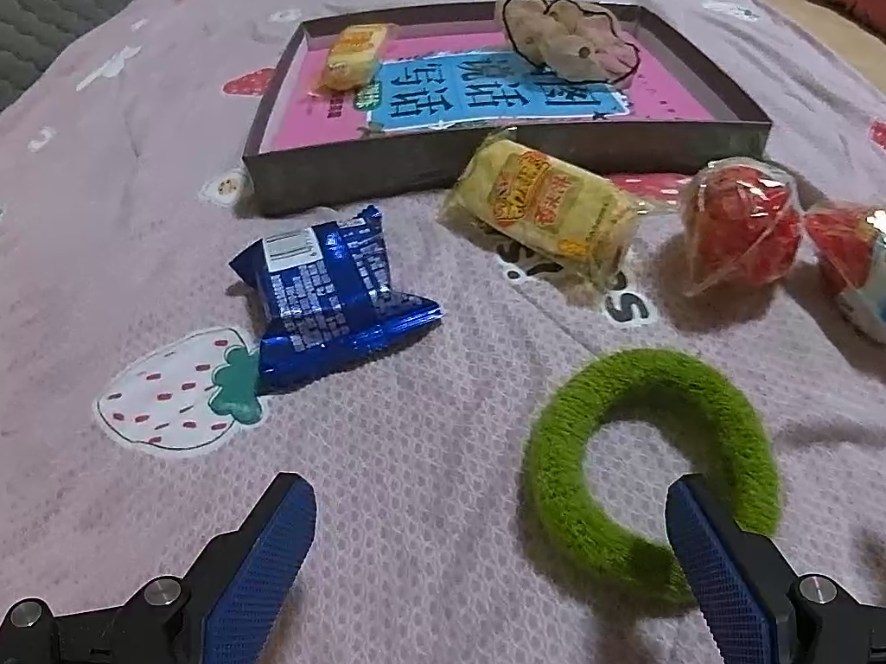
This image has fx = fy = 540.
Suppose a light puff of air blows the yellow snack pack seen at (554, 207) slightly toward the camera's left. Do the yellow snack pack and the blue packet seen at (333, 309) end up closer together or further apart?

closer together

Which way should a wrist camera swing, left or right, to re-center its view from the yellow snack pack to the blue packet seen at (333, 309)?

left

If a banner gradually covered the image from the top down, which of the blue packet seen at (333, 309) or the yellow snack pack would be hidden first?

the yellow snack pack

